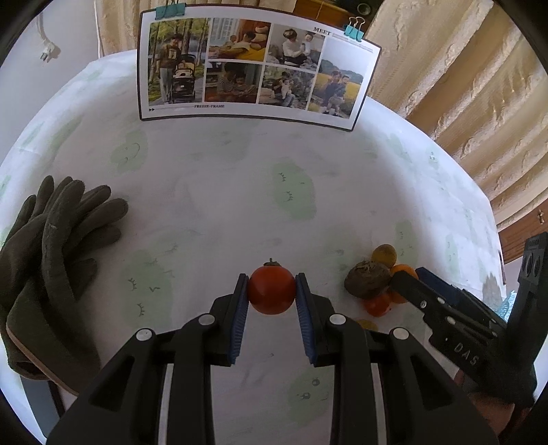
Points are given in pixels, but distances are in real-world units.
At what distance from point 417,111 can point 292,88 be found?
22.40 inches

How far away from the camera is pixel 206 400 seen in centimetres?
4.0

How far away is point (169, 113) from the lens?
205 millimetres

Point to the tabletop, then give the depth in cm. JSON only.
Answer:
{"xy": [219, 192], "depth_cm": 18.6}

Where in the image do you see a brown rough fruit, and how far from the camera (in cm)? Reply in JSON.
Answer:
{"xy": [367, 282], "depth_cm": 15.6}

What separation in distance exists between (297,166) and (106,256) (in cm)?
20.9

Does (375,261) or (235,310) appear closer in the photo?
(235,310)

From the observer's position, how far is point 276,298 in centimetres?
10.7

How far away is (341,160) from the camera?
0.803 feet

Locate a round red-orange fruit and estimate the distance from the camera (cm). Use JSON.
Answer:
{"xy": [271, 290], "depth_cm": 10.7}

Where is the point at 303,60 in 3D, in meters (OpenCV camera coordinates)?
(0.037, -0.194, 0.189)

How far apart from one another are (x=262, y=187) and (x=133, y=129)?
176 millimetres

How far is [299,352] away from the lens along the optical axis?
0.146 m

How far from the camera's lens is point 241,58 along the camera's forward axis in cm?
17.6

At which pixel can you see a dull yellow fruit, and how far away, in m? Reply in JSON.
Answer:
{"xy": [384, 254], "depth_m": 0.181}

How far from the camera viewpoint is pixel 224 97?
210 millimetres

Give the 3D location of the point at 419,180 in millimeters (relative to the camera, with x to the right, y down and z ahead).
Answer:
(243, -74, 280)

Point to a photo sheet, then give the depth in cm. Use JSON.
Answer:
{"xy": [253, 65], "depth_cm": 18.6}

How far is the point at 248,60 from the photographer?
0.180 meters

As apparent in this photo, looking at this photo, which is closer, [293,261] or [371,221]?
[293,261]

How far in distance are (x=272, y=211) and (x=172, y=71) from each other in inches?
7.68
